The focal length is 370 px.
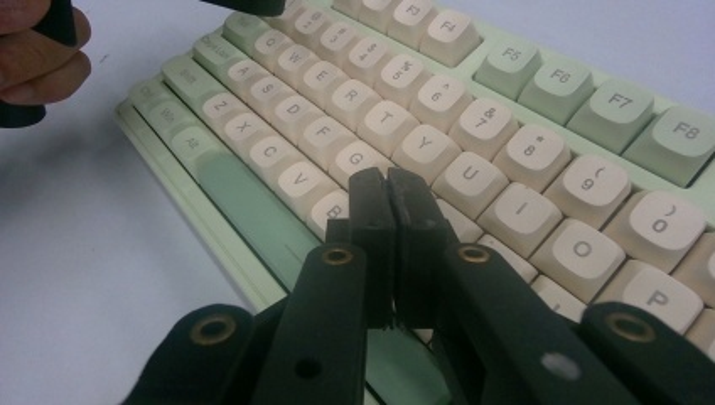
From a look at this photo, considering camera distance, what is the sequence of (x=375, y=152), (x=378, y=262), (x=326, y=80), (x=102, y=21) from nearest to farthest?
(x=378, y=262), (x=375, y=152), (x=326, y=80), (x=102, y=21)

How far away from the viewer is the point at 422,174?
0.122m

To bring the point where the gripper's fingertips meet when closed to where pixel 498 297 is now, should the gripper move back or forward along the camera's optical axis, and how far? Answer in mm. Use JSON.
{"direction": "back", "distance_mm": 52}

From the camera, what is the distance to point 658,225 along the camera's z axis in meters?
0.094

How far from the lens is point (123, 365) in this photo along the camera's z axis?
0.447 feet

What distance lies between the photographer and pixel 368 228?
0.253 ft

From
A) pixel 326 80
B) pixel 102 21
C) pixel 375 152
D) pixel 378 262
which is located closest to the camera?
pixel 378 262

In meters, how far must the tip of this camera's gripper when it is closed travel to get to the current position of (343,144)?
0.036

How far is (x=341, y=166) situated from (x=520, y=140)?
0.190 ft

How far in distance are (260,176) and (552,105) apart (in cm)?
10.4

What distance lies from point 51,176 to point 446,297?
0.723 ft

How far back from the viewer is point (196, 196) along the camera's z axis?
5.55 inches

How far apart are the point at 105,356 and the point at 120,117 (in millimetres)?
108

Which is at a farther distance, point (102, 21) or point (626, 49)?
point (102, 21)

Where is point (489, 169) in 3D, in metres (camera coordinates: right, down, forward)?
(0.041, -0.010, 0.114)

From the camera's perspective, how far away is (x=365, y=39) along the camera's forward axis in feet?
0.495

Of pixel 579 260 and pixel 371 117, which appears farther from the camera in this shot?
pixel 371 117

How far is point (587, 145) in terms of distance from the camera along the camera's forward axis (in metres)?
0.115

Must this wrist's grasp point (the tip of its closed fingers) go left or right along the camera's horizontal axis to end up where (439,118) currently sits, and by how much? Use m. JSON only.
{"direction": "right", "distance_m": 0.020}

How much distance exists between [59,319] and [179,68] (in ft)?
0.395

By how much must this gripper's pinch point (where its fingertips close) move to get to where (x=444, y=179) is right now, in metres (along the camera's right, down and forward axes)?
(0.019, -0.014, 0.004)

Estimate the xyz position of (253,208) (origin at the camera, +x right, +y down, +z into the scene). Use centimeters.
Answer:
(-3.6, 0.2, 12.8)

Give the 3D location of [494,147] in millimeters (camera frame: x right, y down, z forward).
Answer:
(44, -18, 118)

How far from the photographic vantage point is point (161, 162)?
0.154 meters

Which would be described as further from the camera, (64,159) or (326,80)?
(64,159)

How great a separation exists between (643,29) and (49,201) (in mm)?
306

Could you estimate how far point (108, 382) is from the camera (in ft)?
0.441
